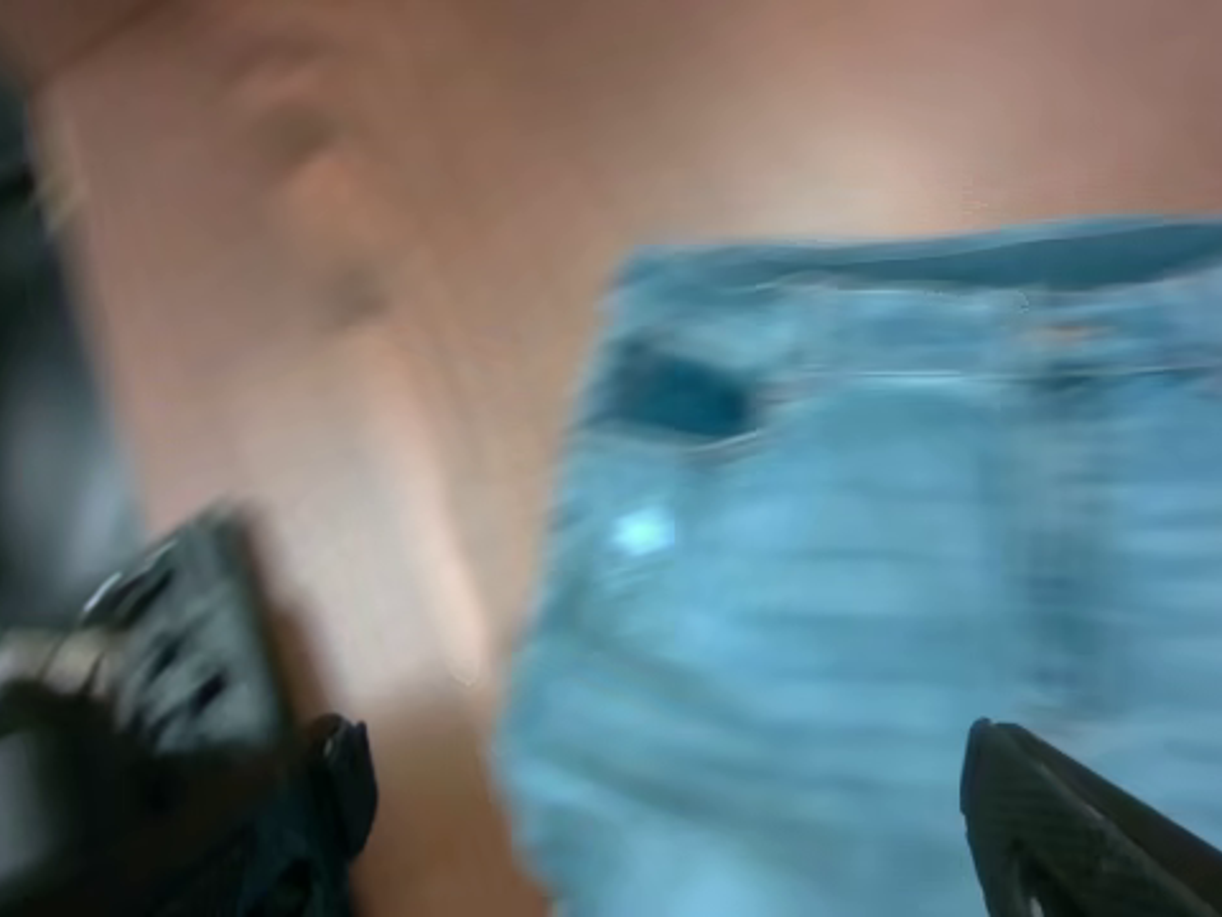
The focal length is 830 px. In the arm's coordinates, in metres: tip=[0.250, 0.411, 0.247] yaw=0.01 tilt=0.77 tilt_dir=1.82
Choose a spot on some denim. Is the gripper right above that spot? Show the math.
Denim: pixel (1039, 475)
Going straight down, the gripper lands at: (806, 733)
Offset right in the picture ~ 0.098 m
Offset up in the picture ~ 0.101 m
Picture right, in the arm's axes = (cos(yaw), sin(yaw)) = (cos(0.01), sin(0.01)) = (1.000, 0.010)
Picture up, in the arm's axes = (-sin(yaw), cos(yaw)) = (-0.010, 1.000)
Move = offset right * picture right + offset up * picture up = 0.098 * (1.000, 0.010) + 0.101 * (-0.010, 1.000) = (0.097, 0.102) m
Goal = tip + move = (0.250, 0.411) + (0.097, 0.102) = (0.347, 0.513) m
Distance to move = sqrt(0.097**2 + 0.102**2) = 0.141 m
Lined up (within 0.02 m)? 0.141 >= 0.02, so no
